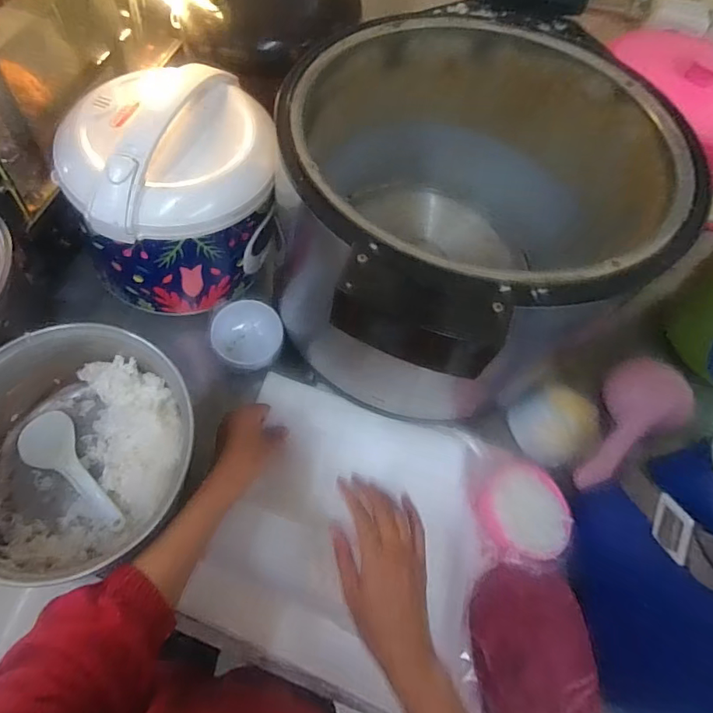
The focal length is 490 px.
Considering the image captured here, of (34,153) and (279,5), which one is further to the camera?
(279,5)

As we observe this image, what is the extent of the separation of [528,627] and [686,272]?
0.52 m

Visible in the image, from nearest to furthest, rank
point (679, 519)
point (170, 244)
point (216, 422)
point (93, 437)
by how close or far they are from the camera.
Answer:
point (679, 519) < point (170, 244) < point (93, 437) < point (216, 422)

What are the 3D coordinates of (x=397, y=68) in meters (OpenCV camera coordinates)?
(0.044, -0.333, 0.539)

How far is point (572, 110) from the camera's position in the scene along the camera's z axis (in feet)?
1.80

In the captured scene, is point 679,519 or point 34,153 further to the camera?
point 34,153

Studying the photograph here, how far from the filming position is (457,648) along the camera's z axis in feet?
1.79

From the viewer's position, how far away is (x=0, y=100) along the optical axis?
0.43 m

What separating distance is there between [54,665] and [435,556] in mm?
377

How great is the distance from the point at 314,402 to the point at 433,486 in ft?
0.55

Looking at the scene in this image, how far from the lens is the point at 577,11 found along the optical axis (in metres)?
0.52

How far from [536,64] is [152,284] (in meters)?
0.50

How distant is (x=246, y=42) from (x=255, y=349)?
0.45m

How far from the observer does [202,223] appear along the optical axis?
49.6cm

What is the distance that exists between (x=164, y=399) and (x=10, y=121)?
34.9cm

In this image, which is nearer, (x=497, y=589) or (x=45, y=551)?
(x=45, y=551)

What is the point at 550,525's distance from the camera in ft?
1.90

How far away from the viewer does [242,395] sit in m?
0.63

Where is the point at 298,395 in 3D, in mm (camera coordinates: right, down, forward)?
(-80, 46, 638)

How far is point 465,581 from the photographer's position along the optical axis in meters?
0.58

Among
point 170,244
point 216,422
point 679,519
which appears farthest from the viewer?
point 216,422

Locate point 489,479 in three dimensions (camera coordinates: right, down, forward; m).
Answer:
(0.139, 0.130, 0.610)

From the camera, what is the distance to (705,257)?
0.74 meters
